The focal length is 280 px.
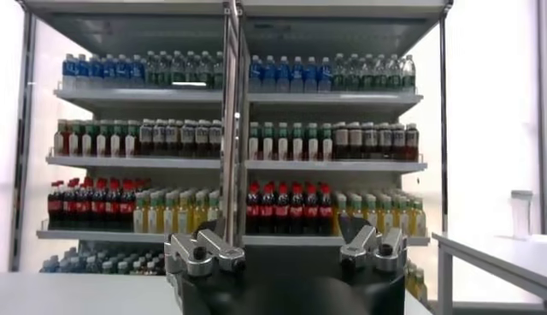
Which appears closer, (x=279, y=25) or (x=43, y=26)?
(x=279, y=25)

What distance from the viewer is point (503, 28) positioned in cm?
196.0

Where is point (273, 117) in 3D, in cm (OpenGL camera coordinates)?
(-2.2, 24.7, -162.4)

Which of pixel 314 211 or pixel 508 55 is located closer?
pixel 314 211

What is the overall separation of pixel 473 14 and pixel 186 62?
197.2 cm

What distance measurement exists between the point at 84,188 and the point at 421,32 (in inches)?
72.52

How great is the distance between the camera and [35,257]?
1952 millimetres

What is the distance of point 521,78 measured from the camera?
1944mm

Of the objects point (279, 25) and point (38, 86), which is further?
point (38, 86)

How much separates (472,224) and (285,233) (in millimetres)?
1386

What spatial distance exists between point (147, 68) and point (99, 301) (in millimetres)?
1202

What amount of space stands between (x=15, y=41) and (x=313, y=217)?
8.018 ft

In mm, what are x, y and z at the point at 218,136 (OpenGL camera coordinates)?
(-286, 119, -1390)

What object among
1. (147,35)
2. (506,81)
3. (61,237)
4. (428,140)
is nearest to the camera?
(61,237)

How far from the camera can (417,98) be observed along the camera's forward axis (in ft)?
4.535

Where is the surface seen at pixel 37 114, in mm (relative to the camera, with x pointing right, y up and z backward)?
(-1708, 332, -2003)

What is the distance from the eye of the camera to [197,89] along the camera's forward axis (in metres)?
1.440

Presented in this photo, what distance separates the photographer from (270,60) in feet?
4.700

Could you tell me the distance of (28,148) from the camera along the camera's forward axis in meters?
1.976

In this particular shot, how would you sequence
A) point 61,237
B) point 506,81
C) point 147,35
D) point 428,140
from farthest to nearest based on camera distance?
point 506,81 → point 428,140 → point 147,35 → point 61,237

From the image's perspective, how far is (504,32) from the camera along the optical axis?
1.959m

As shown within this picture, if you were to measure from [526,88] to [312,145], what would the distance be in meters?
1.707

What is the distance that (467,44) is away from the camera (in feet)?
6.393
